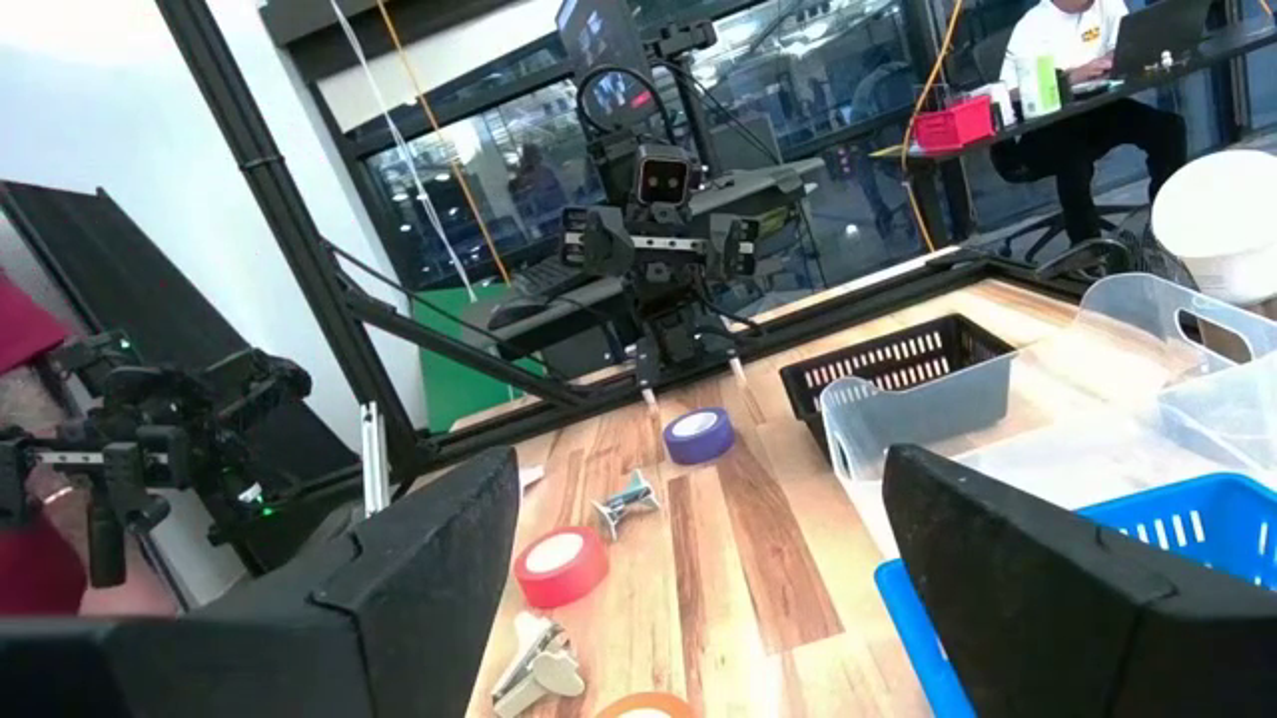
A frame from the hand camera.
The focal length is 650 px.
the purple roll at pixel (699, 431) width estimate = 0.057 metres
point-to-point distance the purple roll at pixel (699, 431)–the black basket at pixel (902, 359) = 0.181 metres
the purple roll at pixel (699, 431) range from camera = 0.568 metres
